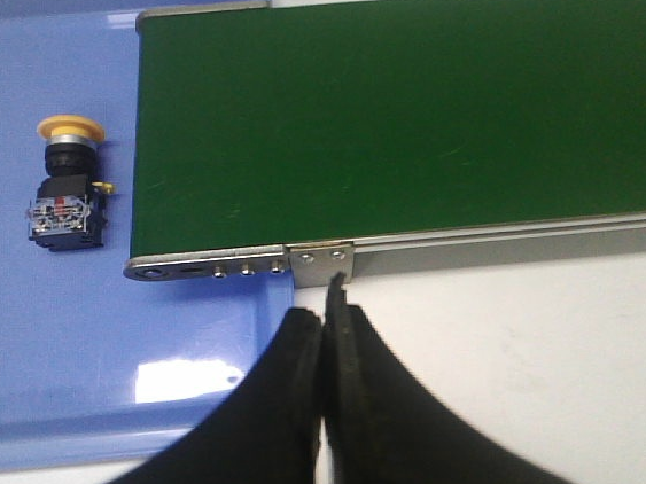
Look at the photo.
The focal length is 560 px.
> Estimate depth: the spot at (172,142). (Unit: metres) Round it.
0.30
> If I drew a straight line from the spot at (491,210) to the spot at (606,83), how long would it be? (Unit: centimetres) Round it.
10
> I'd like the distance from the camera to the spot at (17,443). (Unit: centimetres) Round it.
28
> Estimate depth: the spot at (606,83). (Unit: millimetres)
301
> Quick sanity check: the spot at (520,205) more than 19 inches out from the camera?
no
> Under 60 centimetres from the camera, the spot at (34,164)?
yes
